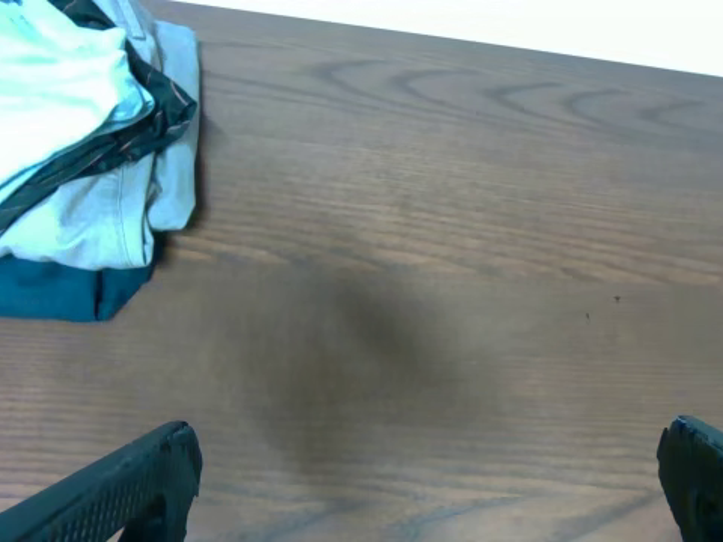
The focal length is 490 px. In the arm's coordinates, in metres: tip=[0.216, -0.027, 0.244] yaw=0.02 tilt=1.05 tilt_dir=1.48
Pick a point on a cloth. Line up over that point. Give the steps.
Cloth: at (85, 228)
Going straight down, the gripper lands: below the image
Error right in the image ≈ -0.196 m
Error up in the image ≈ 0.174 m
Image right, in the arm's axes = (cos(yaw), sin(yaw)) = (cos(0.02), sin(0.02)) = (1.000, 0.020)
Image up, in the arm's axes = (-sin(yaw), cos(yaw)) = (-0.020, 1.000)
Move = error right × image right + error up × image up = -0.196 × (1.000, 0.020) + 0.174 × (-0.020, 1.000) = (-0.199, 0.170) m
New position = tip + move = (0.216, -0.027) + (-0.199, 0.170) = (0.017, 0.143) m
Distance to move = √((-0.199)² + 0.170²) = 0.262 m
Lined up before moving (within 0.02 m)? 0.262 ≥ 0.02, so no
